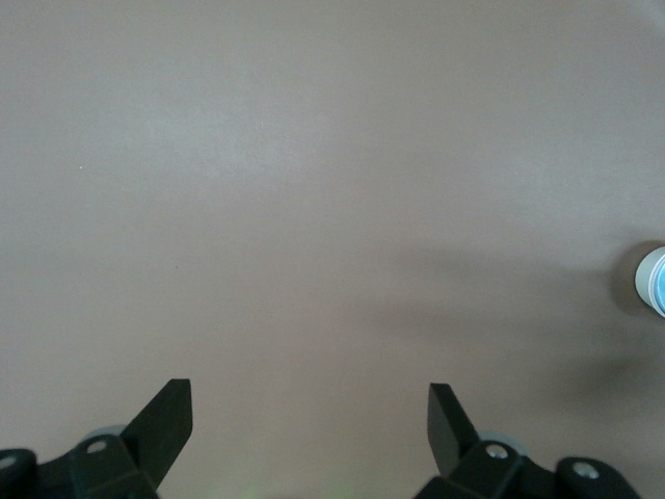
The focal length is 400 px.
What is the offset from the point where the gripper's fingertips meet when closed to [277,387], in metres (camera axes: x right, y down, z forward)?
(-0.084, 0.155, 0.492)

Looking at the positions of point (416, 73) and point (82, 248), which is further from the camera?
point (82, 248)

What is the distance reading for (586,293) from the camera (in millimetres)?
622

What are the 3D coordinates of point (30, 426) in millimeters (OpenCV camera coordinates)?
(-517, 293, 677)

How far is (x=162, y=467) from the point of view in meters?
0.125

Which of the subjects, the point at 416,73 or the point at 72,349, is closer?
the point at 416,73

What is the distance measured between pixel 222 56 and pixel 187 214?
0.783ft

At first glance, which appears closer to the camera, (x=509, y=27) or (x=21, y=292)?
(x=509, y=27)

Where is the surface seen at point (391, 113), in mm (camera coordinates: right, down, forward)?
(81, -206, 591)

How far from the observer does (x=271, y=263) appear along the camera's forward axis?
627 millimetres

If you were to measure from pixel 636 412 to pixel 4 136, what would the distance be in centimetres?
108.2

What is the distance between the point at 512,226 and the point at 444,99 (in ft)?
0.708

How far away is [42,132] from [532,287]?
31.02 inches

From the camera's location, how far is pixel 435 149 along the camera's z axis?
1.957 ft

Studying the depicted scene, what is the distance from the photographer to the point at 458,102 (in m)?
0.586

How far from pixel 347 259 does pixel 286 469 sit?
37.5 centimetres

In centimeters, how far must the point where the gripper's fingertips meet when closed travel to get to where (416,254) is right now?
47.9

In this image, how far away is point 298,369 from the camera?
0.651 m

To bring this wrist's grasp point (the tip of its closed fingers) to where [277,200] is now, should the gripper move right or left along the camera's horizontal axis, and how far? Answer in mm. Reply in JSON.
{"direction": "left", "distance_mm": 77}

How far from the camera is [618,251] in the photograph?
0.611 metres

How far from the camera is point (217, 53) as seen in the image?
0.584 meters

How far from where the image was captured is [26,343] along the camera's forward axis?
65.6cm

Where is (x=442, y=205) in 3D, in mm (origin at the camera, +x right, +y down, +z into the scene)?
(161, -73, 608)

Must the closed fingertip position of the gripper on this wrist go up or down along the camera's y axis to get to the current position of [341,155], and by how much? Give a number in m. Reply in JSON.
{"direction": "up", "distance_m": 0.209}

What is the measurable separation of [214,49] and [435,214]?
0.407 metres
